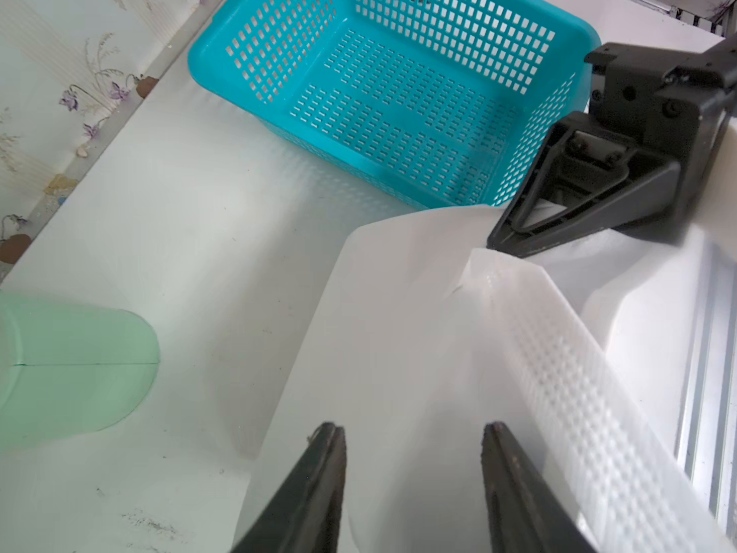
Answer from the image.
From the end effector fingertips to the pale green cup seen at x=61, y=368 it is twenty-eight centimetres.
